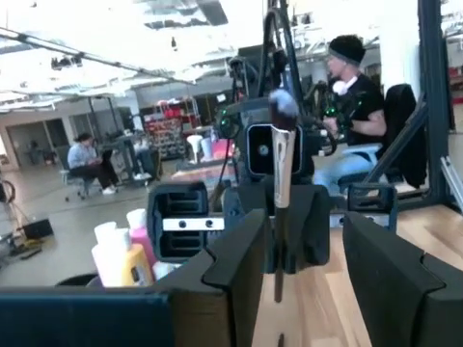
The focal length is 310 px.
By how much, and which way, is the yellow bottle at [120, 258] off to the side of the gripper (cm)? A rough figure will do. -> 21 cm left
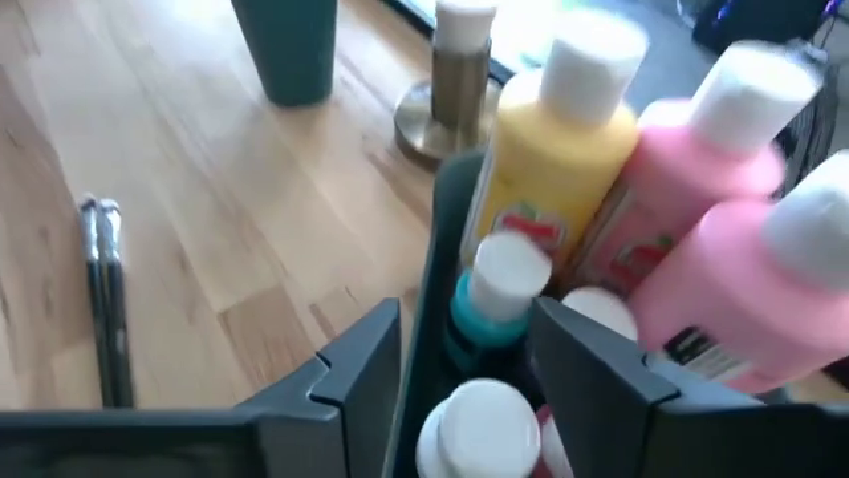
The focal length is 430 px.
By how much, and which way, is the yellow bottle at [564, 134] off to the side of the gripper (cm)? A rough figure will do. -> 3 cm right
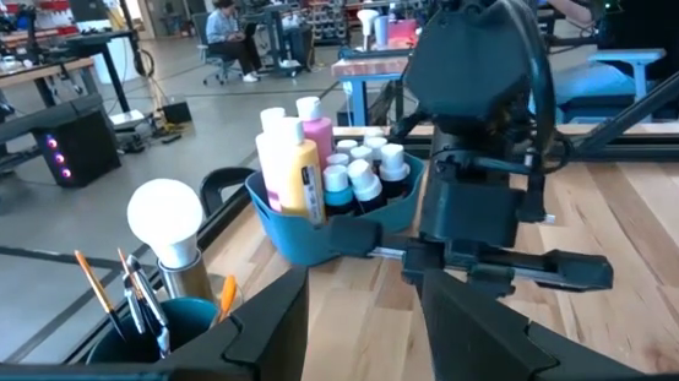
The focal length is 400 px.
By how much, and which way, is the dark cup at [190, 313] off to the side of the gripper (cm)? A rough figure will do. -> 11 cm left
